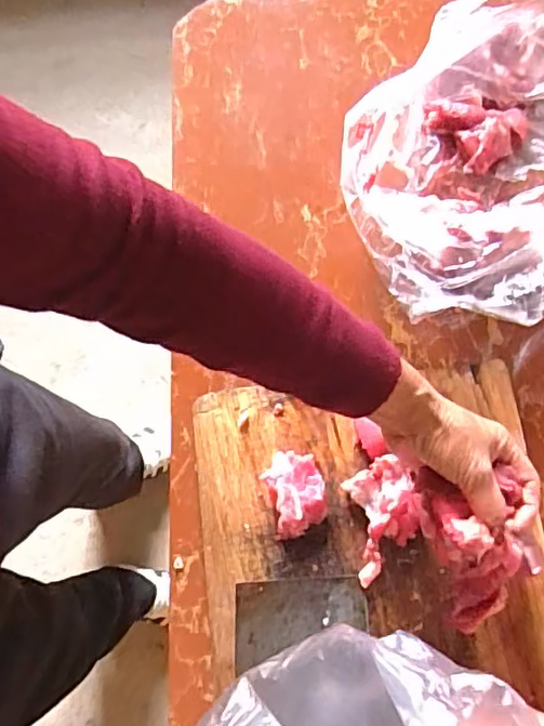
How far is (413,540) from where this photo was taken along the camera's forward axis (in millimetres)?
474

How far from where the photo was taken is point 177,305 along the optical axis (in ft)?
1.028

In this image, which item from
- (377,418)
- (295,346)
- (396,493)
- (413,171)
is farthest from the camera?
(413,171)

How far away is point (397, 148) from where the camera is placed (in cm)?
58.1

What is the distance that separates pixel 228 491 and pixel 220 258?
0.259 m

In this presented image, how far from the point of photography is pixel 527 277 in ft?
1.580

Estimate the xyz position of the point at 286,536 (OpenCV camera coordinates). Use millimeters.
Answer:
(12, 138, 495)

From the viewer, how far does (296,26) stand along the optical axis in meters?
0.634

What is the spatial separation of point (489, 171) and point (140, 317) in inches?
16.33

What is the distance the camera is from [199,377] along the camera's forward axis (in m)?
0.552

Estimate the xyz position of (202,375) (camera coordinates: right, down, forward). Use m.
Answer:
(-0.061, 0.011, 0.553)

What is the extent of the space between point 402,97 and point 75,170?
406 mm

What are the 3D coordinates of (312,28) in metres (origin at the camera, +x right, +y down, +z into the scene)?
(0.042, -0.354, 0.638)

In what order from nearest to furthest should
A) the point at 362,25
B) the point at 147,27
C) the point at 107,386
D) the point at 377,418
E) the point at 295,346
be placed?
the point at 295,346 < the point at 377,418 < the point at 362,25 < the point at 107,386 < the point at 147,27

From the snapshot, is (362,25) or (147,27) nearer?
(362,25)

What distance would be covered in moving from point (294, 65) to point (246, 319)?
1.350 feet

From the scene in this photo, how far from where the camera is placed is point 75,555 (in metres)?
1.145

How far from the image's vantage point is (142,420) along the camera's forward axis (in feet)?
3.759

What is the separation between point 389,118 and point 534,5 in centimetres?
15.8

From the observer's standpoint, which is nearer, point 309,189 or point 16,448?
point 16,448

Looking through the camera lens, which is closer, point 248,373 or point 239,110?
point 248,373

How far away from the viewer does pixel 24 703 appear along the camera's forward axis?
56.6 centimetres

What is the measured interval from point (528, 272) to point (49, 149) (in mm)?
387
